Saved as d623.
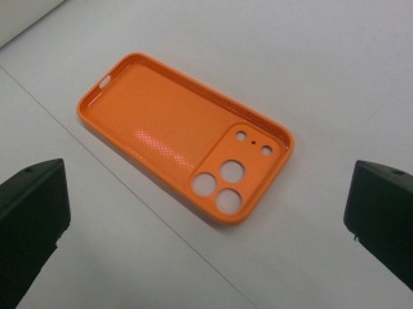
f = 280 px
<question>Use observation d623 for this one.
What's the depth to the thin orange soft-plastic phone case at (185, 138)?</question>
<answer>roughly 20.4 centimetres</answer>
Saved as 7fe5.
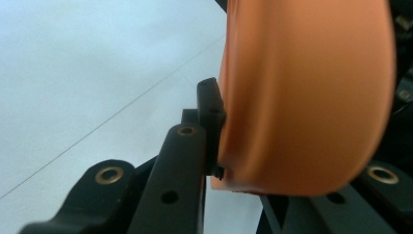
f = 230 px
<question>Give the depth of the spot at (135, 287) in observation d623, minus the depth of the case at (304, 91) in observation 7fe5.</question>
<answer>11.9 centimetres</answer>
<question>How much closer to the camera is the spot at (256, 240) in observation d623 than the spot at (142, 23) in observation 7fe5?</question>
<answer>12.7 centimetres</answer>
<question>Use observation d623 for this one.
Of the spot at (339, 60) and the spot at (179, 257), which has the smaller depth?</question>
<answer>the spot at (179, 257)</answer>
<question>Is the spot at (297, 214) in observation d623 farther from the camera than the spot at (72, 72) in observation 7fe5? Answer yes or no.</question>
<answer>no</answer>
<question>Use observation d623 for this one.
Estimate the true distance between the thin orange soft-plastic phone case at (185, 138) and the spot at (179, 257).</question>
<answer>roughly 8.1 centimetres</answer>
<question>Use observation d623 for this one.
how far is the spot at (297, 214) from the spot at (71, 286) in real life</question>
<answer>roughly 14.8 centimetres</answer>
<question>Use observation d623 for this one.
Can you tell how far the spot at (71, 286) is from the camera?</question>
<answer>roughly 16.7 centimetres</answer>
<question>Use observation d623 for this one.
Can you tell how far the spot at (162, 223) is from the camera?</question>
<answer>roughly 18.1 centimetres</answer>
